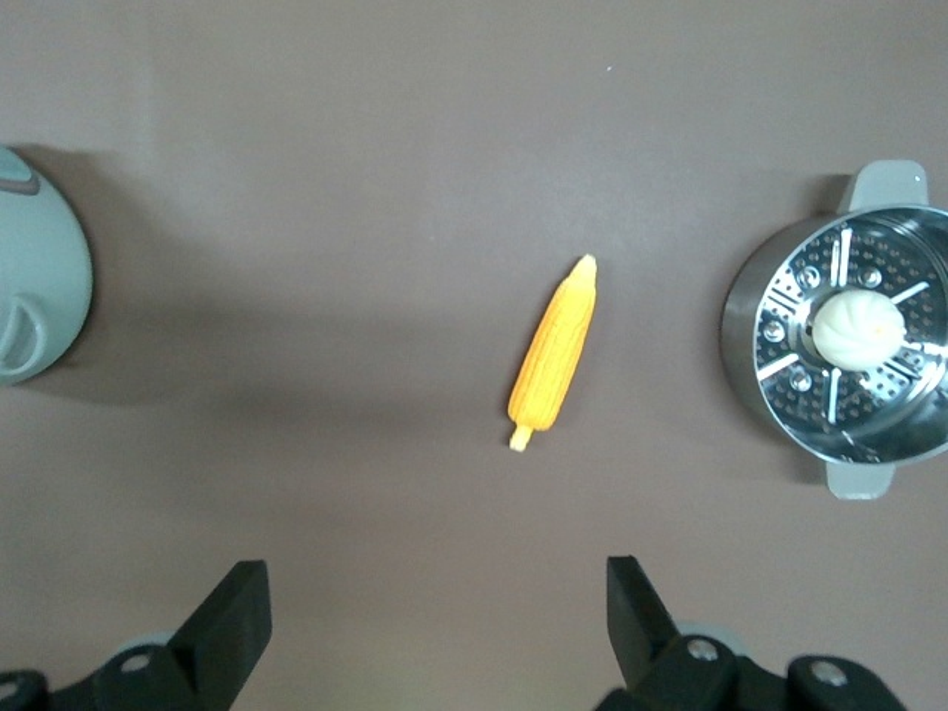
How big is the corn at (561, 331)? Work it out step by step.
True span ≈ 20.9 cm
Endpoints: (517, 449), (590, 257)
Span in the image = √((590 − 517)² + (449 − 257)²) = 205 px
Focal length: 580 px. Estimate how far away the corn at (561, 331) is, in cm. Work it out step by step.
Depth = focal length × true span ÷ span in the image = 580 × 20.9 ÷ 205 = 59.1 cm
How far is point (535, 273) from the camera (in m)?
0.585
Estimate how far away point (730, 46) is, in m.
0.542
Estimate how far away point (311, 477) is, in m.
0.629
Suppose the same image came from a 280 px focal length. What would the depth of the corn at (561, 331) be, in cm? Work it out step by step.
Depth = focal length × true span ÷ span in the image = 280 × 20.9 ÷ 205 = 28.5 cm
